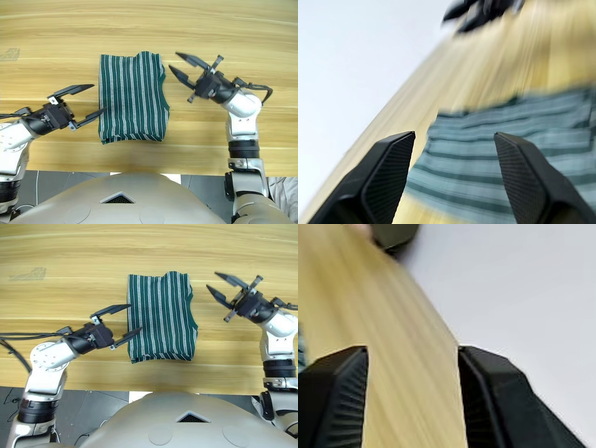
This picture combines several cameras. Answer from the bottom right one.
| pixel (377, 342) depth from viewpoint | 0.52 m |
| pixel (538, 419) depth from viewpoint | 0.07 m |
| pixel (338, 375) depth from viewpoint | 0.08 m |
